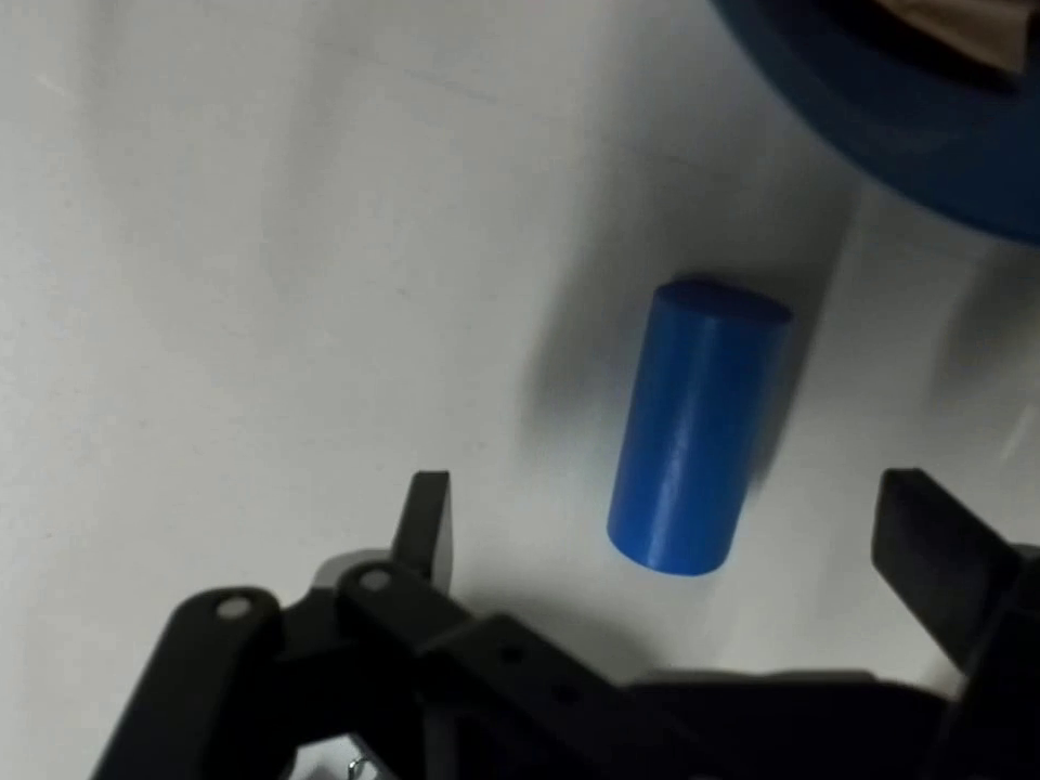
Input: Compute the real length of the blue block. Tell me briefly.
Output: Around 6.4 centimetres, longest side.
Input: I'm about to grab the blue block. How wide is it? Tell me briefly.
Output: Just about 2.9 centimetres.
